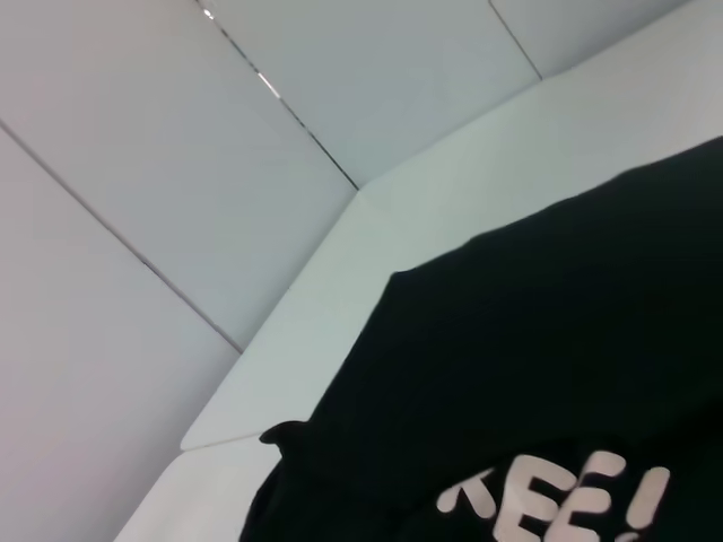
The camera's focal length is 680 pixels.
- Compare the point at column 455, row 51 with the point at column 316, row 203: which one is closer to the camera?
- The point at column 455, row 51 is nearer the lens.
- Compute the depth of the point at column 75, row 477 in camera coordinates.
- Its depth is about 79.5 centimetres.
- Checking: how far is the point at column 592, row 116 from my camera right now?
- The camera is 72.4 centimetres from the point at column 592, row 116.
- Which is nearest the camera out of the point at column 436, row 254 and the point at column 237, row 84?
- The point at column 436, row 254 is closer.
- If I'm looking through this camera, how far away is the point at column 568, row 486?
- 35.7 centimetres from the camera.
